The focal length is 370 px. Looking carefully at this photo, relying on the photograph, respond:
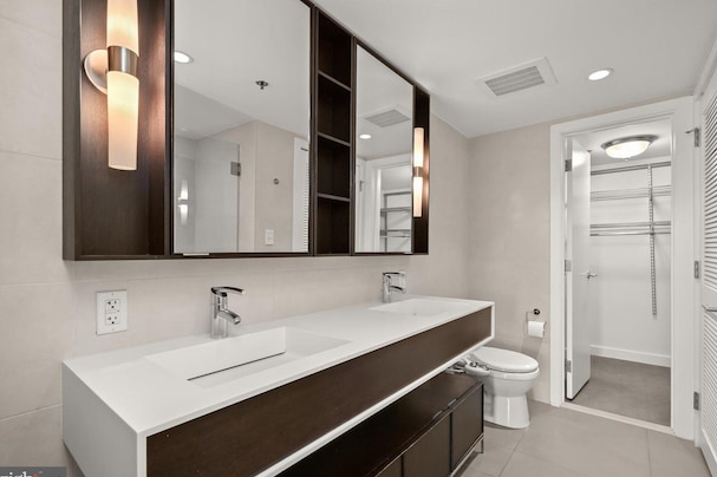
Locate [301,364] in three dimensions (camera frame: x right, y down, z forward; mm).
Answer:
(-159, 354, 1028)

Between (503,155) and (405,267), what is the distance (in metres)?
1.49

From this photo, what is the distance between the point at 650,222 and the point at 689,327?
1.91 meters

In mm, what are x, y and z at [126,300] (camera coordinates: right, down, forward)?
(-732, 196, 1166)

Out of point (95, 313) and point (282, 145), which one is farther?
point (282, 145)

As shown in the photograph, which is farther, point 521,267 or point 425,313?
point 521,267

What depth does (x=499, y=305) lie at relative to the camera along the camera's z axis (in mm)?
3164

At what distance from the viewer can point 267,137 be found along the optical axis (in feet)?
4.88

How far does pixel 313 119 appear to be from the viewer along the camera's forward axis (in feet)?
5.29

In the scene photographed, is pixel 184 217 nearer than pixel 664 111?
Yes

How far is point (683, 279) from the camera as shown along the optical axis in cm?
234

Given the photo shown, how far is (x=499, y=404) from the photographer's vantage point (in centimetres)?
252

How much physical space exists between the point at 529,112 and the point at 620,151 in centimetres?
113

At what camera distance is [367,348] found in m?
1.21

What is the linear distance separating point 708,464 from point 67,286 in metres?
3.18

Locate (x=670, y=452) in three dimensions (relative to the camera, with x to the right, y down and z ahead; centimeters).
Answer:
(189, 130, 219)

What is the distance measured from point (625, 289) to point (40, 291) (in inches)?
191

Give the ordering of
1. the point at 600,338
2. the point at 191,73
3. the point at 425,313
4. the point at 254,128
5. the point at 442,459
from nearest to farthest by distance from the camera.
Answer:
the point at 191,73
the point at 254,128
the point at 442,459
the point at 425,313
the point at 600,338

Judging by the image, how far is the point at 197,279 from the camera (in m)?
1.35

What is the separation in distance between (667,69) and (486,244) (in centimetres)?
168

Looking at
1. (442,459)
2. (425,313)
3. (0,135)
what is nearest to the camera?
(0,135)

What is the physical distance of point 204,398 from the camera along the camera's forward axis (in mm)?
799

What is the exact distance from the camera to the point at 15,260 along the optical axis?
0.97 metres
